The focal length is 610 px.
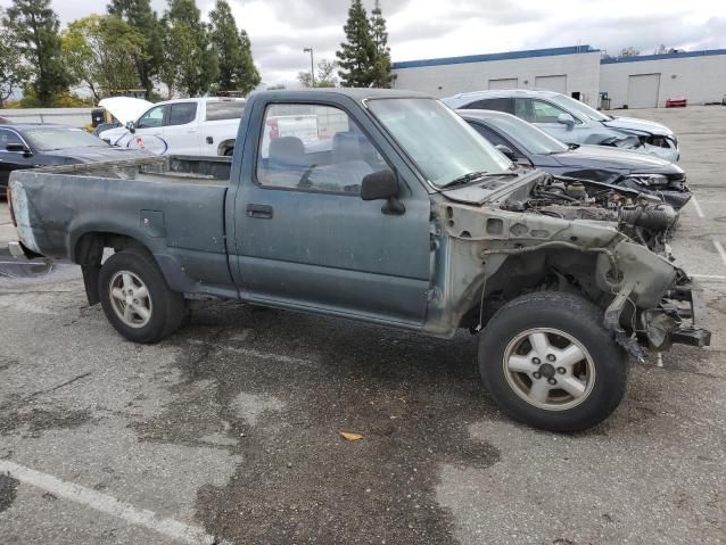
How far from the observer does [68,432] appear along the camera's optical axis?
3.58 meters

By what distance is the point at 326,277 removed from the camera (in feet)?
12.7

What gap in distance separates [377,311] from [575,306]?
1.19 m

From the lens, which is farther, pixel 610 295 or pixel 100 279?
pixel 100 279

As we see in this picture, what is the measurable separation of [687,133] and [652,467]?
91.3 ft

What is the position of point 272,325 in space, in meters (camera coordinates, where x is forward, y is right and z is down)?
(5.25, -0.78, 0.46)

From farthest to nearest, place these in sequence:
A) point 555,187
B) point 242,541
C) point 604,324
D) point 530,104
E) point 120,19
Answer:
1. point 120,19
2. point 530,104
3. point 555,187
4. point 604,324
5. point 242,541

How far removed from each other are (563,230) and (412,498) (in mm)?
1579

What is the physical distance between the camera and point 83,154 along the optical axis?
429 inches

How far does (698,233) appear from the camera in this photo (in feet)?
27.1

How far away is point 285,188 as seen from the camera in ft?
12.9

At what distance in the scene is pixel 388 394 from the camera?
395 centimetres

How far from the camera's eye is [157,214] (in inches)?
173

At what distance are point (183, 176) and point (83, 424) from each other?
2157 millimetres

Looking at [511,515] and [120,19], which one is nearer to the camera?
[511,515]

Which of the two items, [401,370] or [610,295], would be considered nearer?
[610,295]

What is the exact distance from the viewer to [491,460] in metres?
3.21

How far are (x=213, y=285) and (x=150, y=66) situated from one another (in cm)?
4728

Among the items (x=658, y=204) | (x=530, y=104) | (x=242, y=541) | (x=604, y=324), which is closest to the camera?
(x=242, y=541)

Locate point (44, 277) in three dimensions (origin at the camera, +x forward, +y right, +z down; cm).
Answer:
(704, -368, 5)

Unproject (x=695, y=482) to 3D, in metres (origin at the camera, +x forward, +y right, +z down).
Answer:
(2.97, 1.63, 1.03)

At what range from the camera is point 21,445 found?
3.45m

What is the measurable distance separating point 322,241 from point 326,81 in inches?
2566
